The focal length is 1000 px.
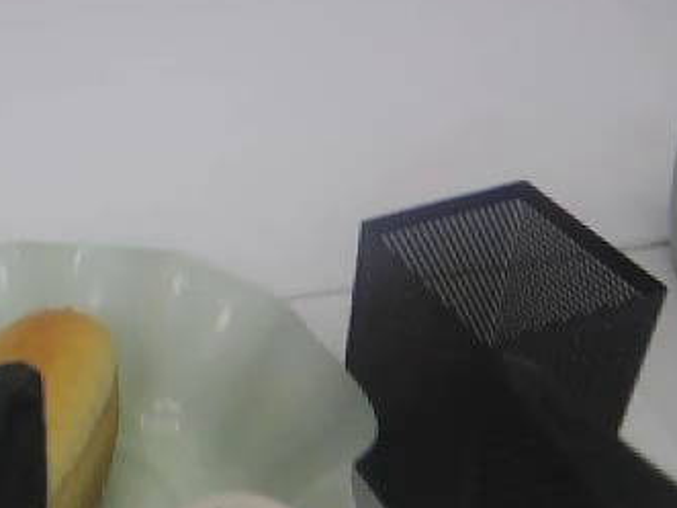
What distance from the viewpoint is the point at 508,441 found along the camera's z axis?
0.361ft

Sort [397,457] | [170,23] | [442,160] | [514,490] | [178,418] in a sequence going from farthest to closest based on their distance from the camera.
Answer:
[170,23], [442,160], [178,418], [397,457], [514,490]

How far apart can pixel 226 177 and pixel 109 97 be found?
0.120 m

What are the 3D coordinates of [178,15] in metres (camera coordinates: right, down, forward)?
(-0.119, -0.179, 0.737)

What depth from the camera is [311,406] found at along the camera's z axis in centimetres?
36.1

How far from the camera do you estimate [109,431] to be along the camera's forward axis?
0.346 m

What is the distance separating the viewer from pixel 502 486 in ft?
0.371

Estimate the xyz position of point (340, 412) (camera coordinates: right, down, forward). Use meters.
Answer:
(0.000, 0.054, 0.353)

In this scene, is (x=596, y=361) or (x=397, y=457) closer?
(x=596, y=361)

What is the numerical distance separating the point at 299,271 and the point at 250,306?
0.342 ft

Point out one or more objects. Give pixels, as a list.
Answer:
- bread (52, 429)

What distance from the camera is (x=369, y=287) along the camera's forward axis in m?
0.348

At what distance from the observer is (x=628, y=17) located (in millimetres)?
794

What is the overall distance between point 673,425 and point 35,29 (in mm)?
496

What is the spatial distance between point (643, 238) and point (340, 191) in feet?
0.524

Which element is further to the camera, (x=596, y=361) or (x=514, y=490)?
(x=596, y=361)

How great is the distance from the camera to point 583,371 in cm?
33.3

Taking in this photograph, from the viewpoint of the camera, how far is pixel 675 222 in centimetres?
50.9
